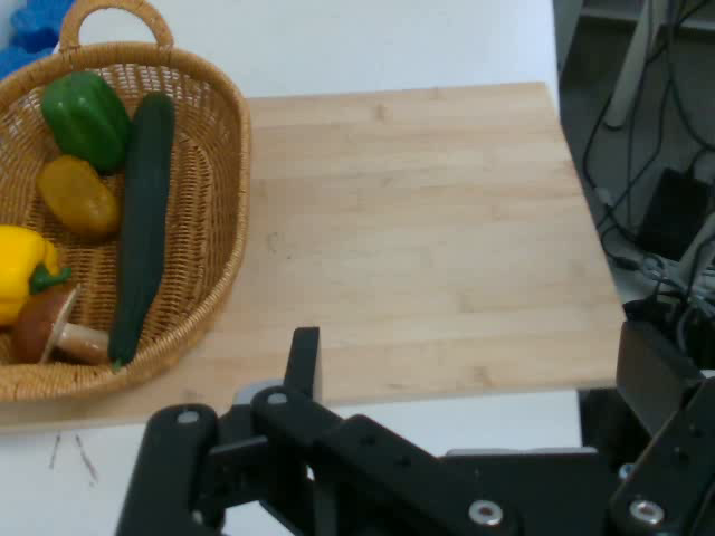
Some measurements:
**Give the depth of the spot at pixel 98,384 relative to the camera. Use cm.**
Approximately 48.2 centimeters.

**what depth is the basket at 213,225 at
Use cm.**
Close to 62.9 centimeters.

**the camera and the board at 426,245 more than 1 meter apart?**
No

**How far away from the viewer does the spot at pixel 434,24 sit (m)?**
Roughly 0.826 meters from the viewpoint.

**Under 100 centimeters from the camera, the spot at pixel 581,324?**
Yes

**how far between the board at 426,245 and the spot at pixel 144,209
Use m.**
~0.251 meters

